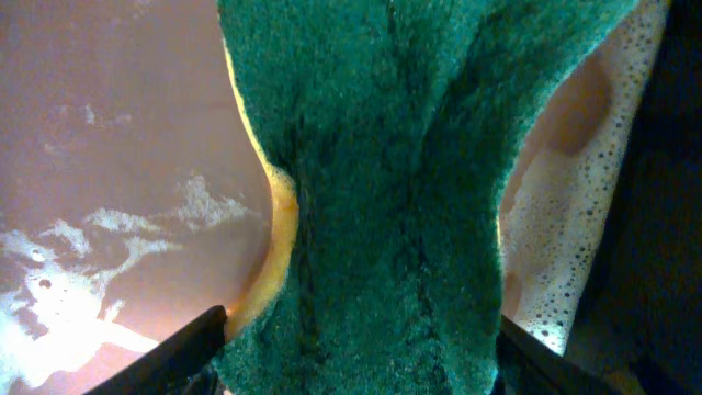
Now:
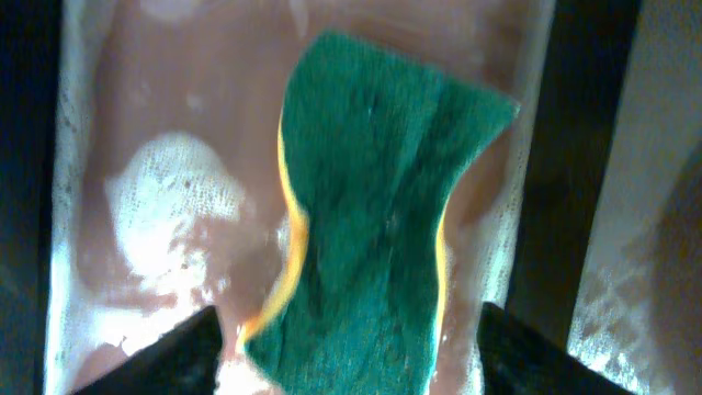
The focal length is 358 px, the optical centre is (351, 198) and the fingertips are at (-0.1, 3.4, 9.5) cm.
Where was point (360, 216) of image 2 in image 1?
[371, 172]
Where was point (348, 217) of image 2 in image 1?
[352, 174]
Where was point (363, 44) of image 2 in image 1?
out of view
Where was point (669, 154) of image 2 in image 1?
out of view
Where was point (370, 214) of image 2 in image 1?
[387, 167]
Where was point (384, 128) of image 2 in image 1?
[408, 10]
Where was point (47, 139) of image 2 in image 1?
out of view
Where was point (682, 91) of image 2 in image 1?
out of view
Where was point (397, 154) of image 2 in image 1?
[433, 58]
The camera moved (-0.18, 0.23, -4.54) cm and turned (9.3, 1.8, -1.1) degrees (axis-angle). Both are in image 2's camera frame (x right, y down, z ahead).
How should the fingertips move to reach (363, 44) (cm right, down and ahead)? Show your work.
Match in image 1: out of view, so can't triangulate
Depth by eye: about 11.4 cm
Right of the camera = (x - centre x) * depth / focal length = (363 - 351) * 11.4 / 358 = 0.4 cm
Down from the camera = (y - centre y) * depth / focal length = (44 - 198) * 11.4 / 358 = -4.9 cm
Offset = (right, down, depth) - fingertips = (0.4, -4.9, 11.4) - (-0.1, 3.4, 9.5) = (0.5, -8.3, 1.9) cm
Is that point where the fingertips would close? no
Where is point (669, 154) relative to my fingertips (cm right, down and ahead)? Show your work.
Match in image 1: out of view, so can't triangulate
Depth by eye: about 14.0 cm
Right of the camera: about 12.6 cm
Down from the camera: about -1.8 cm
Offset = (right, down, depth) - fingertips = (12.6, -1.8, 14.0) - (-0.1, 3.4, 9.5) = (12.7, -5.2, 4.5) cm
Is that point where the fingertips would close? no
